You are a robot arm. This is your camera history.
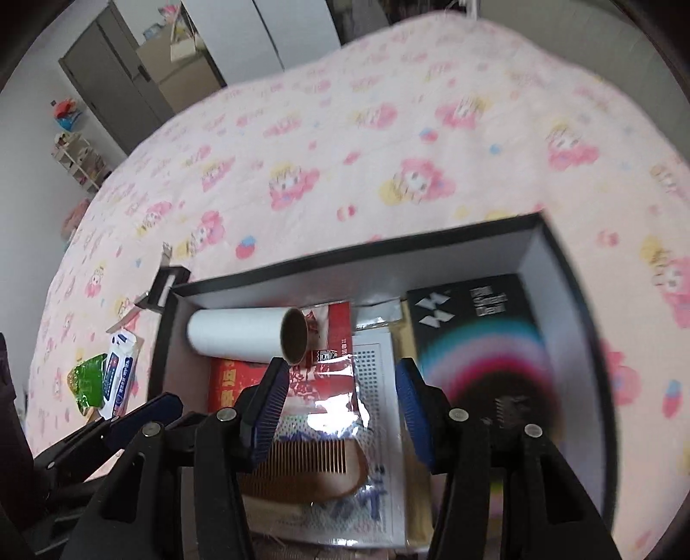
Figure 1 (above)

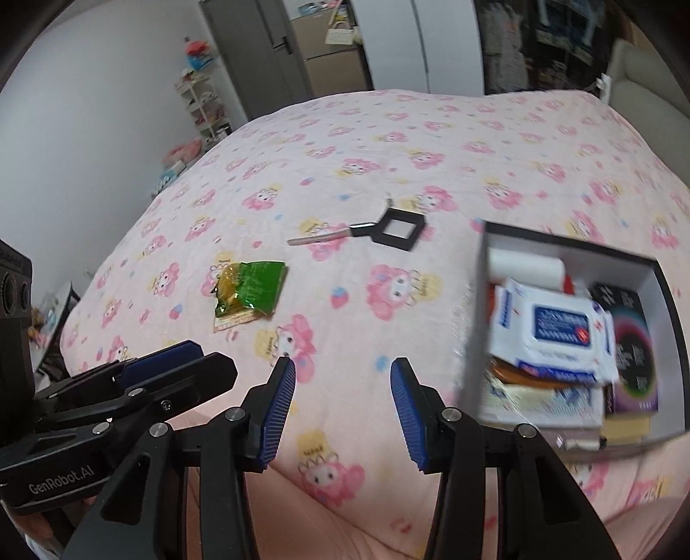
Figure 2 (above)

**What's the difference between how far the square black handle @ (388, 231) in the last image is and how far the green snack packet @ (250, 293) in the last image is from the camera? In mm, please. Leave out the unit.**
59

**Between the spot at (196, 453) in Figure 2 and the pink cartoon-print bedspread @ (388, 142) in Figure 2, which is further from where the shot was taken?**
pink cartoon-print bedspread @ (388, 142) in Figure 2

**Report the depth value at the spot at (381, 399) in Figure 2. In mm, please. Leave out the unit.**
271

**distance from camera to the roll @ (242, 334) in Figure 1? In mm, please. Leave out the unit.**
190

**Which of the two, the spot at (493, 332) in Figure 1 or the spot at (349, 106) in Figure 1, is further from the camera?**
spot at (349, 106) in Figure 1

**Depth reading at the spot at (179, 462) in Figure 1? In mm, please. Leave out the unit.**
62

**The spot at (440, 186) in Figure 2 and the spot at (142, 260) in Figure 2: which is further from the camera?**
spot at (142, 260) in Figure 2

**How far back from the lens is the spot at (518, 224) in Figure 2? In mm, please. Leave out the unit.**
371

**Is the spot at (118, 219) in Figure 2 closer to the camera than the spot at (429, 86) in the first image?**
Nope.

